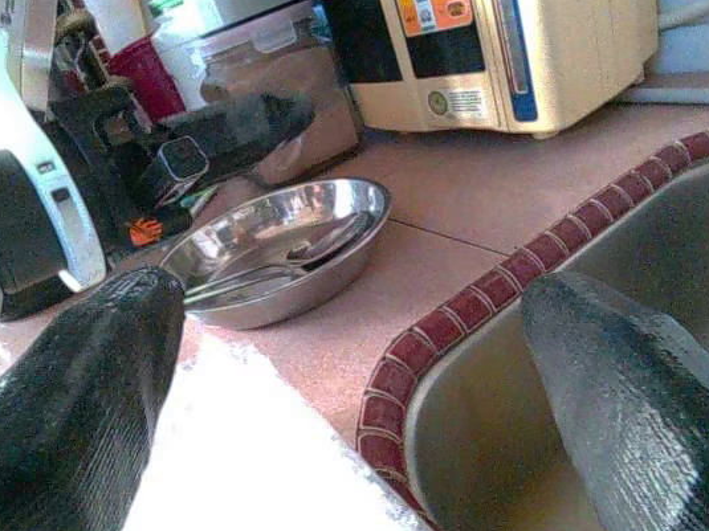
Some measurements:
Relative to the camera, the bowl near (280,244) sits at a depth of 37 cm.
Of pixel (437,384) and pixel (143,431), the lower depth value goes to pixel (143,431).
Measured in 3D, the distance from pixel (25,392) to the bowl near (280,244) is 32 cm.
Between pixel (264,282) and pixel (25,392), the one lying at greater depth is pixel (264,282).
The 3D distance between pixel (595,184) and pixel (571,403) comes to 28 cm.
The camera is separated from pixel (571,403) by 9 cm.
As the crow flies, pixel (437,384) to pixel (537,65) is 22 cm.
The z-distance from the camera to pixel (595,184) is 33 cm.
